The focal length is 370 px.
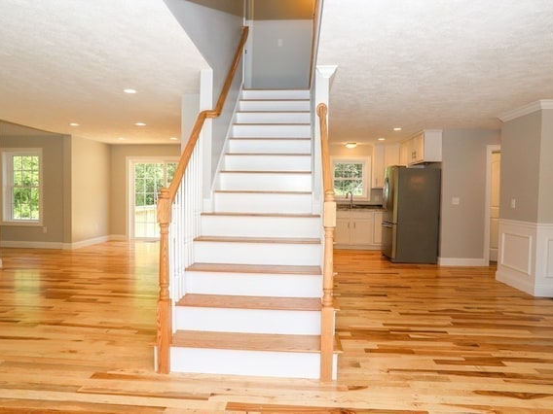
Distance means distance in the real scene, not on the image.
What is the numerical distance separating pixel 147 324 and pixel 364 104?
358cm

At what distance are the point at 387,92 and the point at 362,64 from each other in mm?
1024

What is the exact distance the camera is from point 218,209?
382 centimetres

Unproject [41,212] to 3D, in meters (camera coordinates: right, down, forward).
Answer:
(-5.03, 0.12, 7.91)

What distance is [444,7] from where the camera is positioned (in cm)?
227

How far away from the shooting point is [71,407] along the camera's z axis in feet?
6.88

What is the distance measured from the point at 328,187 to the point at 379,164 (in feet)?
20.1

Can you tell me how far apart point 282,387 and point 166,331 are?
833 millimetres

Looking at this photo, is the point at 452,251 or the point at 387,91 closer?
the point at 387,91

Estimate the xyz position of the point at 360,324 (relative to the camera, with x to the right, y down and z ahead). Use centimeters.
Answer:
(80, 111, 348)

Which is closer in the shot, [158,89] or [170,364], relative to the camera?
[170,364]

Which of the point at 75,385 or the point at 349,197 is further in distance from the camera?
the point at 349,197

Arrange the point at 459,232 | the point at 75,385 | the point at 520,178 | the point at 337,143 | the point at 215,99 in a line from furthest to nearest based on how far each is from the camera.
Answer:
1. the point at 337,143
2. the point at 459,232
3. the point at 520,178
4. the point at 215,99
5. the point at 75,385

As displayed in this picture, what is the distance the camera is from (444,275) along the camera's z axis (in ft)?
18.5

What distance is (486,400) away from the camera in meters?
2.20

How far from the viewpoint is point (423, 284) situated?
5078mm

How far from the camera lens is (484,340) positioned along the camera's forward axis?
3.10 metres

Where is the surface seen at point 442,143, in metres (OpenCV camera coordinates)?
(2.92, -1.12, 6.45)

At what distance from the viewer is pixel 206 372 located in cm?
245

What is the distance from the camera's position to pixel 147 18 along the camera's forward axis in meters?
2.50

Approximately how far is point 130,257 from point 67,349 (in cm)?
413

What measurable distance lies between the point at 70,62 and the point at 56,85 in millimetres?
898

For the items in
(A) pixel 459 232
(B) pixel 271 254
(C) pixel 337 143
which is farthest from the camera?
(C) pixel 337 143
